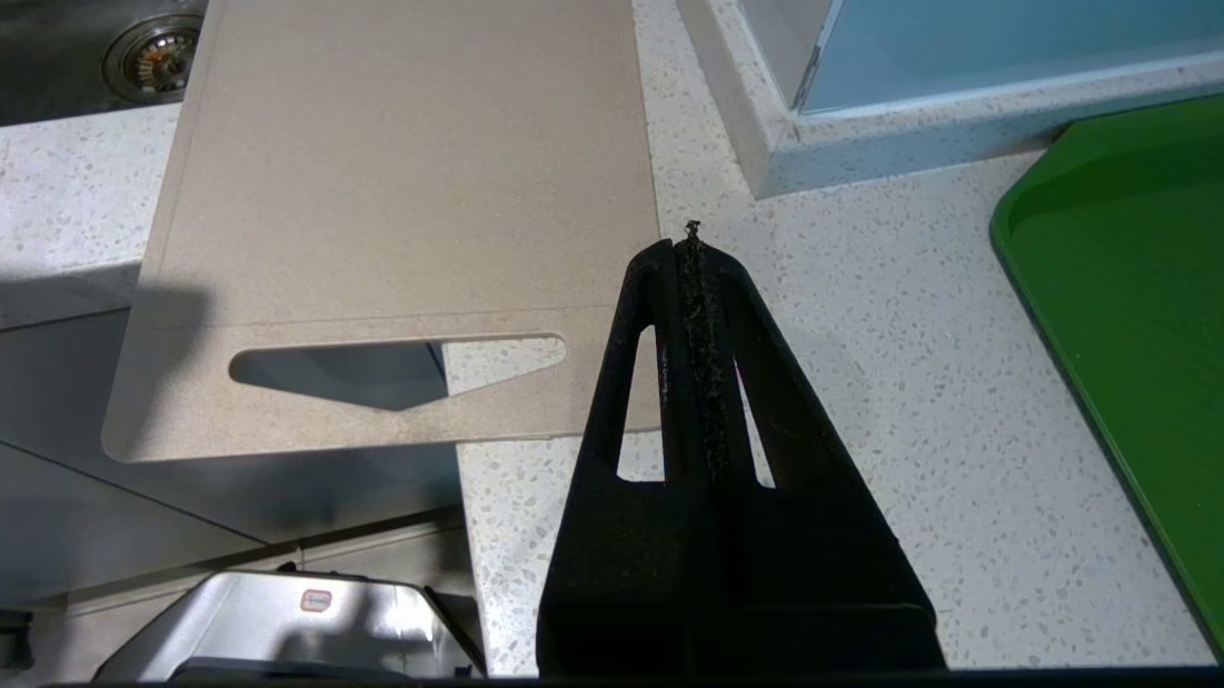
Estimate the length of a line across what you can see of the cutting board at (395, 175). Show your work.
True size ≈ 25.5 cm
Edge pixels: (165, 177), (651, 173)
Size in pixels = √((651 − 165)² + (177 − 173)²) = 486 px
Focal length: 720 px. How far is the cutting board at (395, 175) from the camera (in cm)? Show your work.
Distance from the camera = focal length × true size ÷ size in pixels = 720 × 25.5 ÷ 486 = 37.8 cm
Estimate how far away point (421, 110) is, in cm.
39.8
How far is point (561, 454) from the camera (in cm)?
31.8
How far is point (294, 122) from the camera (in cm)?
39.2
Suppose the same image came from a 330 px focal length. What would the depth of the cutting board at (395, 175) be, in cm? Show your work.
Distance from the camera = focal length × true size ÷ size in pixels = 330 × 25.5 ÷ 486 = 17.3 cm
